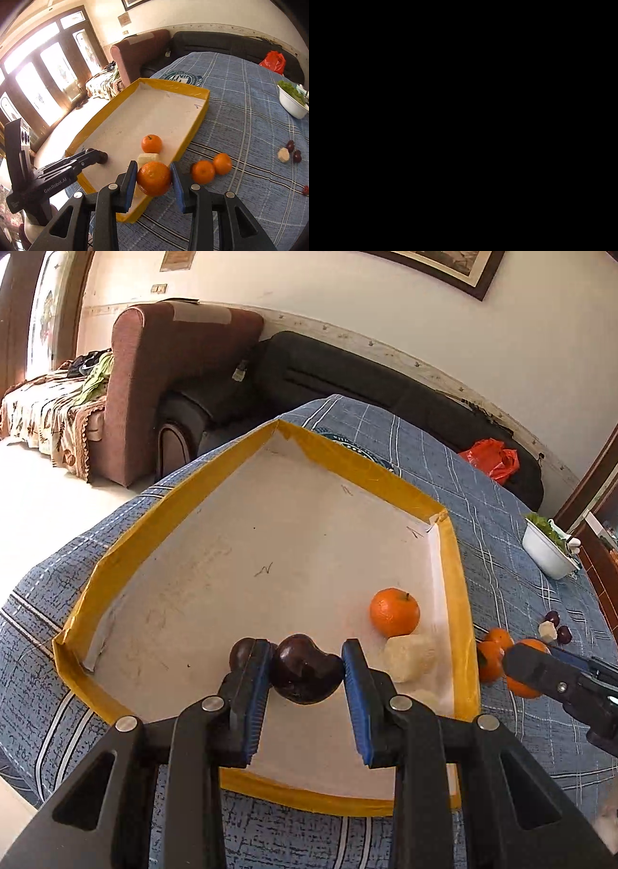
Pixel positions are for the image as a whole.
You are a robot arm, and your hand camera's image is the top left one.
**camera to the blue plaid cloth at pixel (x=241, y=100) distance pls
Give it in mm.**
Looks like 252 millimeters.

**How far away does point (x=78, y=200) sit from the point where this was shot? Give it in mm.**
It's about 56 millimeters away.

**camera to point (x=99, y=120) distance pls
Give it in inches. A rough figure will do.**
I'd say 12 inches.

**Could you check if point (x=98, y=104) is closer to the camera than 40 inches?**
No.

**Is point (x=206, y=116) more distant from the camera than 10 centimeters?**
Yes.

